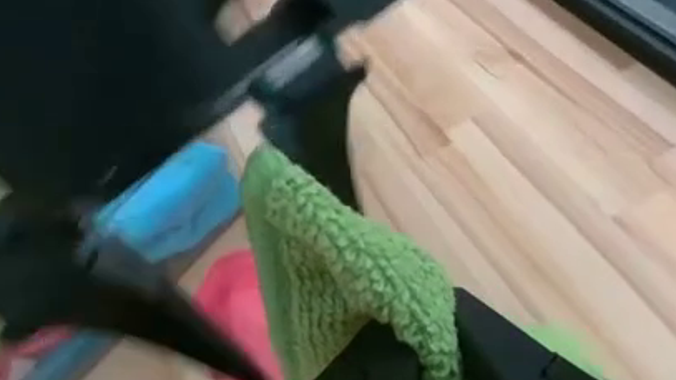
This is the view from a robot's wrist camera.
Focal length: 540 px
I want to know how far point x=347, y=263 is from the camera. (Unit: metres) Maybe 0.092m.
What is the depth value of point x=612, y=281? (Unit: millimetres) Roughly 292mm.
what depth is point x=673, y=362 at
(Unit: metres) Roughly 0.256m from the viewpoint.
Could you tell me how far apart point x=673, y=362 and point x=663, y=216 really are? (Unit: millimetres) Roughly 92mm.
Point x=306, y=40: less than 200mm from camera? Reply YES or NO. YES.
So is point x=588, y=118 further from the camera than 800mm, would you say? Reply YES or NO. NO.
